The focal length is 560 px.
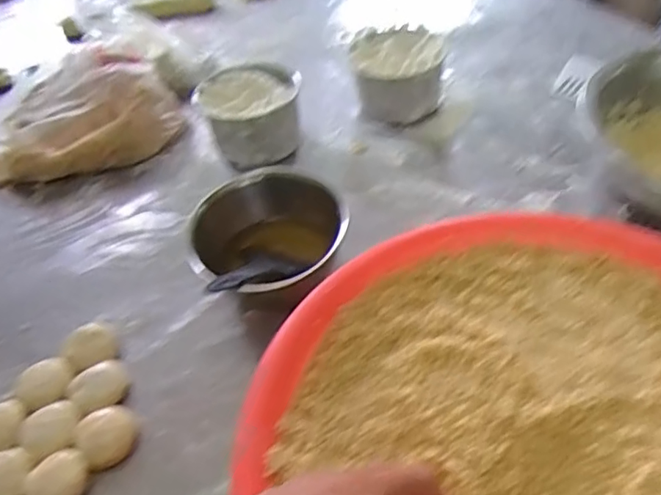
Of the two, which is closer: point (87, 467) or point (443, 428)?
point (443, 428)

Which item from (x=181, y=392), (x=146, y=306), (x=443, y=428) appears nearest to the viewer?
(x=443, y=428)

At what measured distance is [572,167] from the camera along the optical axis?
0.739 metres

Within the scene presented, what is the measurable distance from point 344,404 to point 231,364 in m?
0.220

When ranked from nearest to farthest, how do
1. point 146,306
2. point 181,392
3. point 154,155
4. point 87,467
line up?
point 87,467
point 181,392
point 146,306
point 154,155

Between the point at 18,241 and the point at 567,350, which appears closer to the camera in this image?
the point at 567,350

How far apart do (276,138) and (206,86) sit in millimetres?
133

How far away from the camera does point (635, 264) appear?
0.472 metres

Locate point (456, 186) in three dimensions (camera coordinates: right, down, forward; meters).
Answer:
(0.169, -0.081, 0.736)

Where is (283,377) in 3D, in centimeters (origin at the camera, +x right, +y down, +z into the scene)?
(-3.7, 10.3, 43.9)

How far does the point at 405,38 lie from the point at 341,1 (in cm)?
32.3

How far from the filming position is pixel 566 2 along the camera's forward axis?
105.9 cm

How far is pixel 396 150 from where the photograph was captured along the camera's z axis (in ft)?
2.623

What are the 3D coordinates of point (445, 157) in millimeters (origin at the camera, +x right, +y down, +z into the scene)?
(163, -128, 780)

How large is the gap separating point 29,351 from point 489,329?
0.526m

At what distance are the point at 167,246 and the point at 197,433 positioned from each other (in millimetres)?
268

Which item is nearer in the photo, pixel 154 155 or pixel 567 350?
pixel 567 350

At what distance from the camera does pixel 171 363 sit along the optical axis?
61.8cm

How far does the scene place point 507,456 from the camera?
38.3 centimetres

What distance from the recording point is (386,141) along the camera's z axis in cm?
81.8

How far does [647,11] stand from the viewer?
199.3 cm

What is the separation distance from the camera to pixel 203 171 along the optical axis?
31.93 inches

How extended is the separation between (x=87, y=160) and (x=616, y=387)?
741 mm
